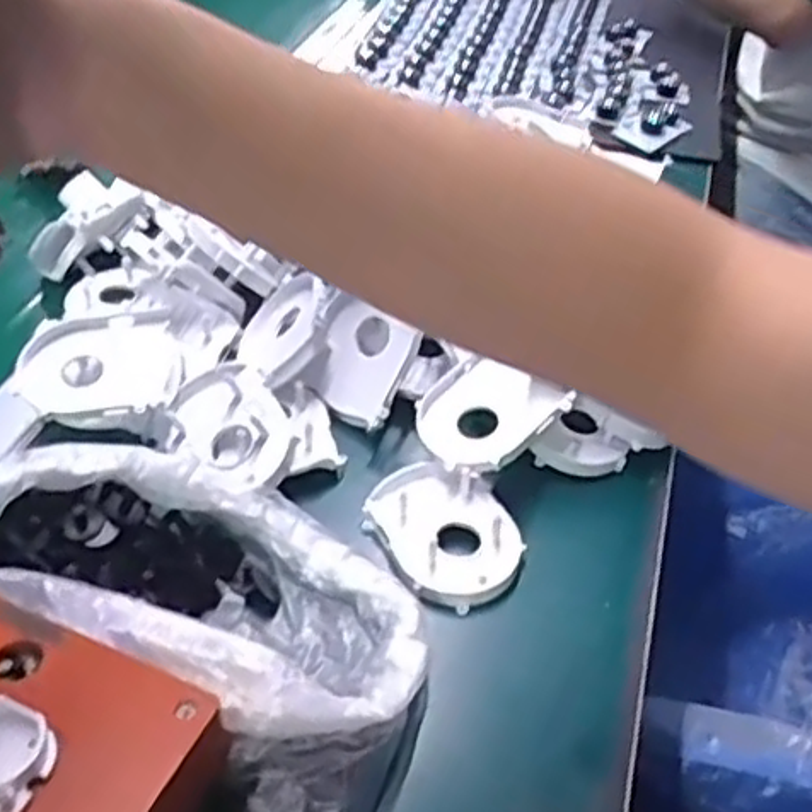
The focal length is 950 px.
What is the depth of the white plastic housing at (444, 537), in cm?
49.4
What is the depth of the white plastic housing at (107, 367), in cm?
53.6
